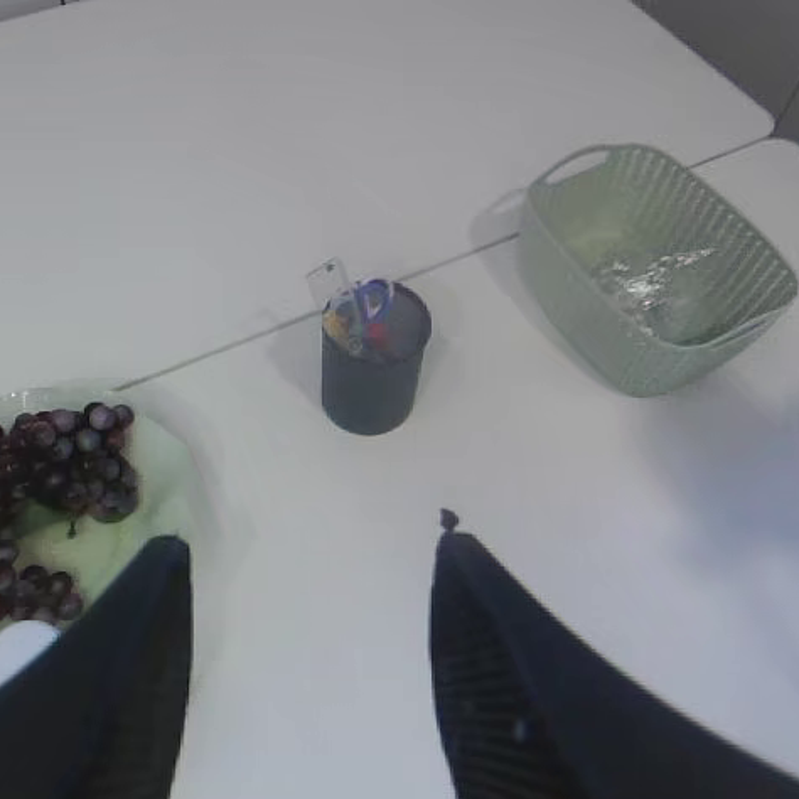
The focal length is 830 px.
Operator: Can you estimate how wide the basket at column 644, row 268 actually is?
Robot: 17.5cm
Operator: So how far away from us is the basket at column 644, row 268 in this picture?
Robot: 73.5cm
